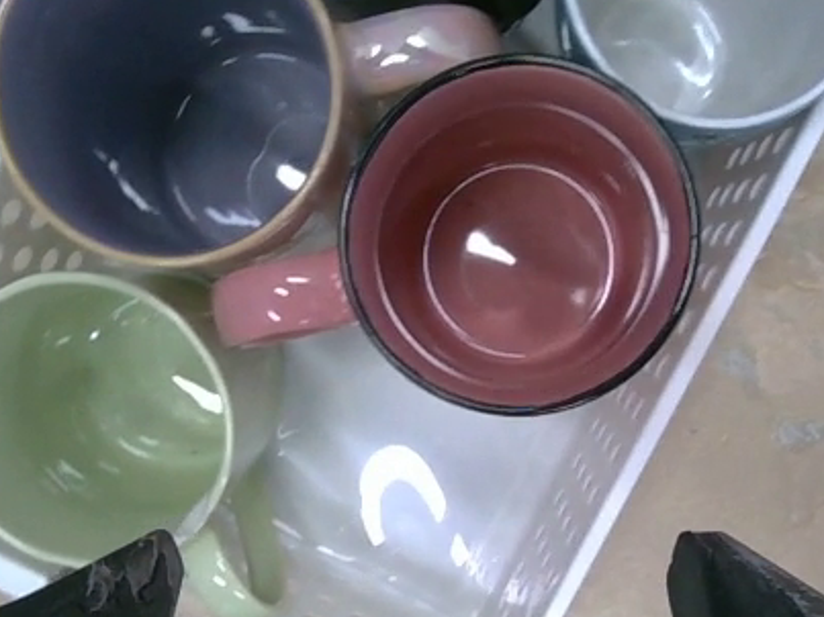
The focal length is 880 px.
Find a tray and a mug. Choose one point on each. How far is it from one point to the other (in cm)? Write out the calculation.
Tray: at (448, 505), depth ≈ 34.3 cm
Mug: at (510, 262), depth ≈ 22.7 cm
Offset in the image plane ≈ 7.9 cm
Depth offset = 34.3 − 22.7 = 11.6 cm
Total distance = √(offset in the image plane² + depth offset²) = √(7.9² + 11.6²) = 14.0 cm
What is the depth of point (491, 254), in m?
0.227
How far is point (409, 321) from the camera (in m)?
0.220
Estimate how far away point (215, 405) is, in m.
0.334
